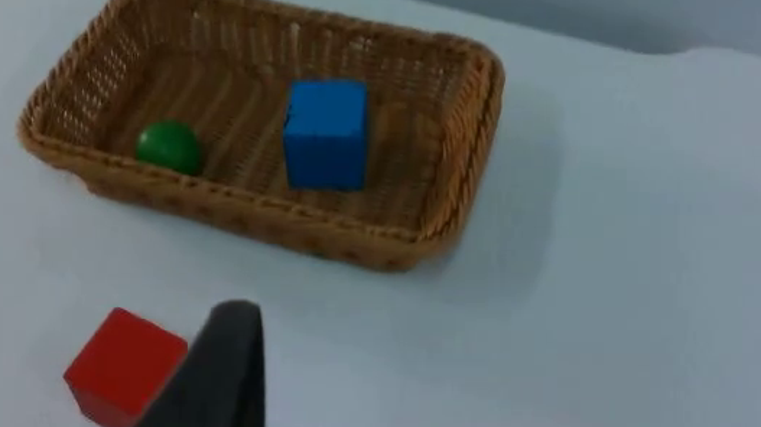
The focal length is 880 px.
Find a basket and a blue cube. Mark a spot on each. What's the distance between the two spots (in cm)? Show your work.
Basket: at (198, 55), depth ≈ 66.9 cm
Blue cube: at (327, 110), depth ≈ 54.8 cm
Gap across the image ≈ 10.4 cm
Depth gap = 66.9 − 54.8 = 12.1 cm
Distance = √(gap across the image² + depth gap²) = √(10.4² + 12.1²) = 16.0 cm
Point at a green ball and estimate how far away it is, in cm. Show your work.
Position in the image: (169, 146)
Opposite edges: (141, 135), (200, 153)
Span in the image = √((200 − 141)² + (153 − 135)²) = 62 px
True span ≈ 4.0 cm
Distance from the camera = focal length × true span / span in the image = 880 × 4.0 / 62 = 56.8 cm
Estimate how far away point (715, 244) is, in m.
0.553
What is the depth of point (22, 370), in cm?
51.5
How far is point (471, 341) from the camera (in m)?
0.514
